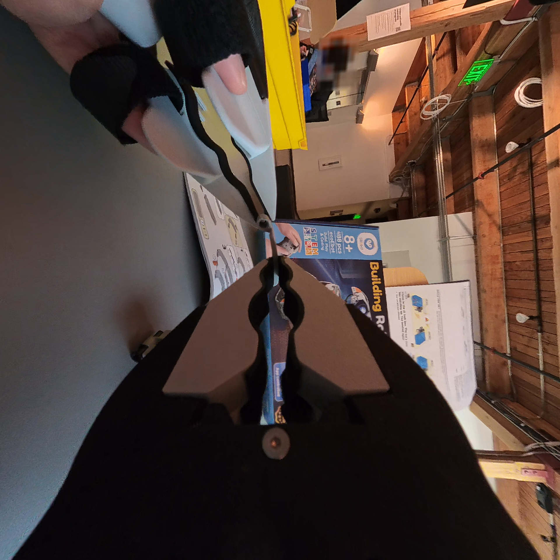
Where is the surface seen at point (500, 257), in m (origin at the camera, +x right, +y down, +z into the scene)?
(3.349, -0.344, 3.571)

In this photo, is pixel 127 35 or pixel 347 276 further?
pixel 347 276

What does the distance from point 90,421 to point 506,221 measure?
4869mm

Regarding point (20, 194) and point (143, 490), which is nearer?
point (143, 490)

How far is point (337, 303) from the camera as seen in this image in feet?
0.316

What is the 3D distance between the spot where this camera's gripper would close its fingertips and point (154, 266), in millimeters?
87

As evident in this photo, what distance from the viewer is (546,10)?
2.371m

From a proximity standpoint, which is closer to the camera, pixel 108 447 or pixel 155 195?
pixel 108 447

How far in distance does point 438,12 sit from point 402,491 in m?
4.095

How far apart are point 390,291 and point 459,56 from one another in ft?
17.402

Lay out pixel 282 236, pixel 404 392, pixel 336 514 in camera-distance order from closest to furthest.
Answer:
pixel 336 514, pixel 404 392, pixel 282 236

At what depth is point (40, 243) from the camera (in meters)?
0.099

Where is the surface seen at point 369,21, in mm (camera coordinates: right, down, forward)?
(989, -2840, 2583)

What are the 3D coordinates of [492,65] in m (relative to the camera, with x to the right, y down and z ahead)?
(2.692, -2.714, 2.976)

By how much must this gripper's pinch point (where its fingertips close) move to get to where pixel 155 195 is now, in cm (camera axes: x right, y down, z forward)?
(-8.9, -4.8, 1.8)

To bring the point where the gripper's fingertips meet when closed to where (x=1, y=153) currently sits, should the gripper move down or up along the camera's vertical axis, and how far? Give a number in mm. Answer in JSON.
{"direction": "up", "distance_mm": 34}

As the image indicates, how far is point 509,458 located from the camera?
99.32 inches

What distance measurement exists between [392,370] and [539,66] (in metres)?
4.765

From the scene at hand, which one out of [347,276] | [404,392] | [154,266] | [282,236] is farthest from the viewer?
[347,276]

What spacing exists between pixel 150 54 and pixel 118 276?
107 millimetres

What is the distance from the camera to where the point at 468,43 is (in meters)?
3.514

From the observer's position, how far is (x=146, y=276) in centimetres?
15.6

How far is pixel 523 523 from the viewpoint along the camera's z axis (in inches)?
130.75

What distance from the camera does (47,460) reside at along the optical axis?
95mm

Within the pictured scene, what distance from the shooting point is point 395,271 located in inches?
20.29

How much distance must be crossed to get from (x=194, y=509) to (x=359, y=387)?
0.045 meters

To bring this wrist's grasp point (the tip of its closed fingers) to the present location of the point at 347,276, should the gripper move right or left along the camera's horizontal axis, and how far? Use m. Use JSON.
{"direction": "right", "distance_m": 0.118}
